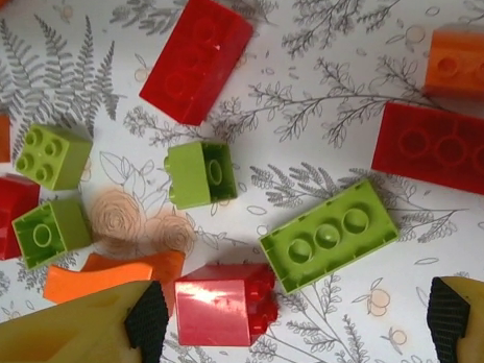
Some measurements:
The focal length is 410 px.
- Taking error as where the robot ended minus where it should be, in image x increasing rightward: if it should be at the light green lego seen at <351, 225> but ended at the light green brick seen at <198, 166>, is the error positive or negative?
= negative
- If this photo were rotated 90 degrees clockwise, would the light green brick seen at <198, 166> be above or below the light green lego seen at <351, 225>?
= above
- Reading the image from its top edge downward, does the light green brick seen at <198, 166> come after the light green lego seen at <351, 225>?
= no
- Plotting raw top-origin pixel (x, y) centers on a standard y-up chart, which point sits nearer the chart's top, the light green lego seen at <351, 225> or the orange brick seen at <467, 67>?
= the light green lego
